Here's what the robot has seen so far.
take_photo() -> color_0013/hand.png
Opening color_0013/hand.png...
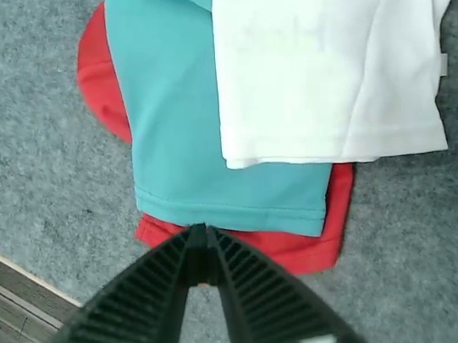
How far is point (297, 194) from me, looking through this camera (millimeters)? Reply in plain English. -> I'd estimate 241 mm.
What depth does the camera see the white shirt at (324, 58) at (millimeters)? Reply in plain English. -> Close to 205 mm.
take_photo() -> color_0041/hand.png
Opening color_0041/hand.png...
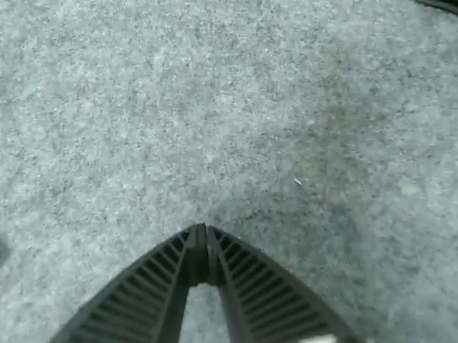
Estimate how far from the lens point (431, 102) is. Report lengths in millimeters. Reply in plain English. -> 169 mm or so.
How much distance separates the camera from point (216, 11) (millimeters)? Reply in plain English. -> 192 mm, roughly.
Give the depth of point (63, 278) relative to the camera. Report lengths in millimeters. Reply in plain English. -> It's roughly 157 mm from the lens.
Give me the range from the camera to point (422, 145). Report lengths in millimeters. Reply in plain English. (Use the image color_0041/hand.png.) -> Looks like 164 mm.
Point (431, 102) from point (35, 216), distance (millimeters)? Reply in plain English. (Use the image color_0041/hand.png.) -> Roughly 180 mm in a straight line.
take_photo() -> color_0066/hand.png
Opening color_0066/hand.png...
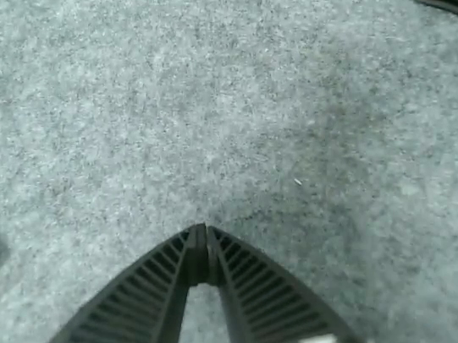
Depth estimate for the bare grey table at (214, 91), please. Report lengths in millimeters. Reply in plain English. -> The depth is 178 mm.
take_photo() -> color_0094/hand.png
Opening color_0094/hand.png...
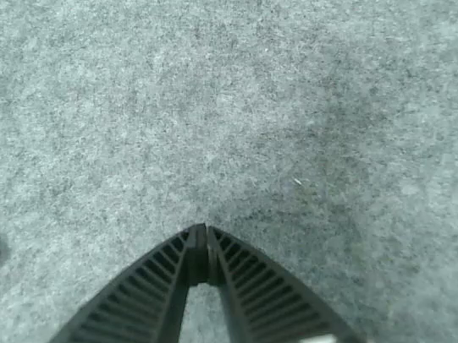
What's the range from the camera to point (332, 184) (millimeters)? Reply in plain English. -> 162 mm.
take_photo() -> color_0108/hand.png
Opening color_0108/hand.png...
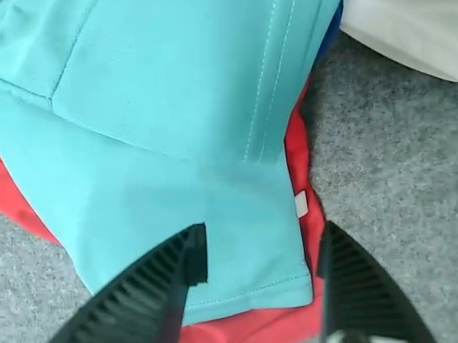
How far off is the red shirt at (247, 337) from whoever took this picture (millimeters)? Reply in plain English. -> Estimated at 235 mm.
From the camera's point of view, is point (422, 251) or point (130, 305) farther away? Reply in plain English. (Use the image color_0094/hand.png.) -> That would be point (422, 251).
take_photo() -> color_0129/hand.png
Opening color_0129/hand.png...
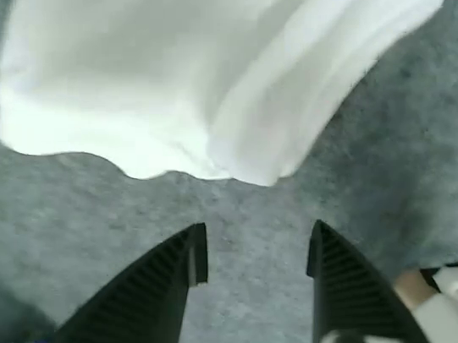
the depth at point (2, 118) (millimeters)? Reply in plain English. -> 195 mm from the camera.
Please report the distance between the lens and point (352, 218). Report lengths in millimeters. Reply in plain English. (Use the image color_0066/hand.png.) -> About 157 mm from the camera.
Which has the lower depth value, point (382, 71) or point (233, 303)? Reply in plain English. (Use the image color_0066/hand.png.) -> Point (233, 303) sits closer.
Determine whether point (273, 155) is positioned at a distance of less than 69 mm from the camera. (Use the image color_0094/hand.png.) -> Nope.
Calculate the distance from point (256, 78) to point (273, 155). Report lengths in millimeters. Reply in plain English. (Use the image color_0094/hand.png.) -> Best guess: 39 mm.
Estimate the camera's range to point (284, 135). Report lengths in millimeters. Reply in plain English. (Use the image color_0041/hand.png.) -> Maybe 169 mm.
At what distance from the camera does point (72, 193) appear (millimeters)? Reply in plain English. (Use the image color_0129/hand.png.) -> It's 214 mm away.
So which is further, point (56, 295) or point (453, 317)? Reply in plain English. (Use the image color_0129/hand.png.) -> Point (56, 295) is further away.
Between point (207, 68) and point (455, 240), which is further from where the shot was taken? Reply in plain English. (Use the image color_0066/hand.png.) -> Probably point (207, 68).
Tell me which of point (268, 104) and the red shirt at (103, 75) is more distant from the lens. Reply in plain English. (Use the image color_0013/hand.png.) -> I'd go with the red shirt at (103, 75).
